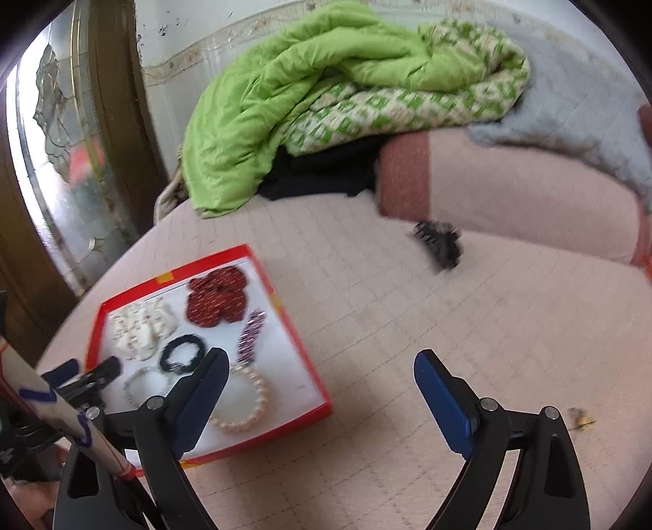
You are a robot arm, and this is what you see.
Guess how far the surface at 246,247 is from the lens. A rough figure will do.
35 cm
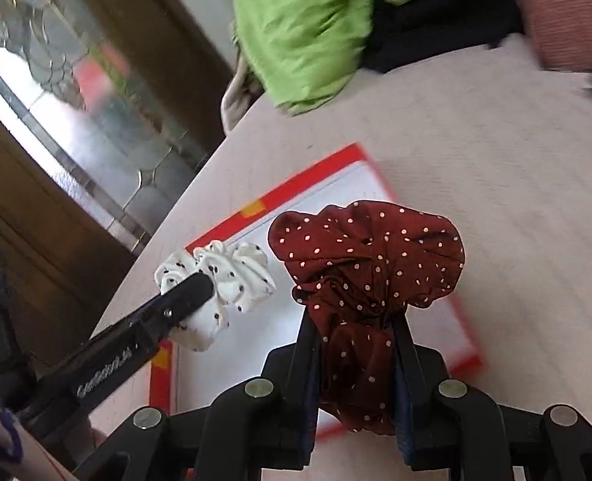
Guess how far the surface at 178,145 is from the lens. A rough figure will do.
97 cm
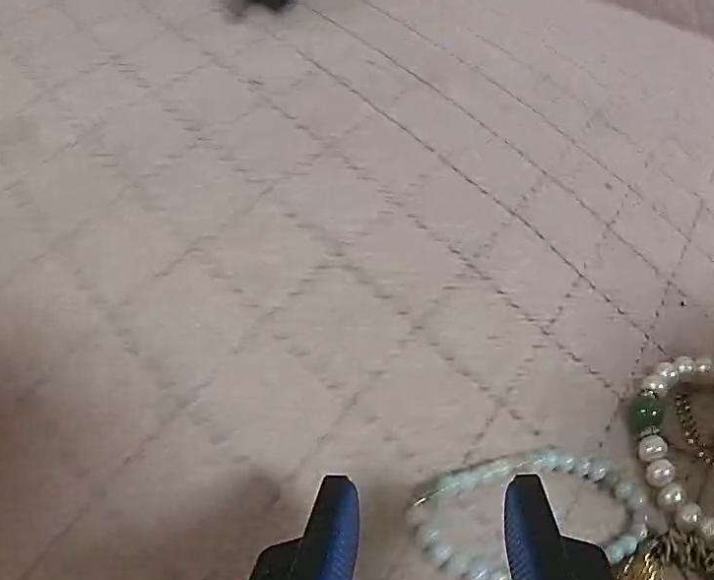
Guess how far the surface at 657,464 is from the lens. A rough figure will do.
17 cm
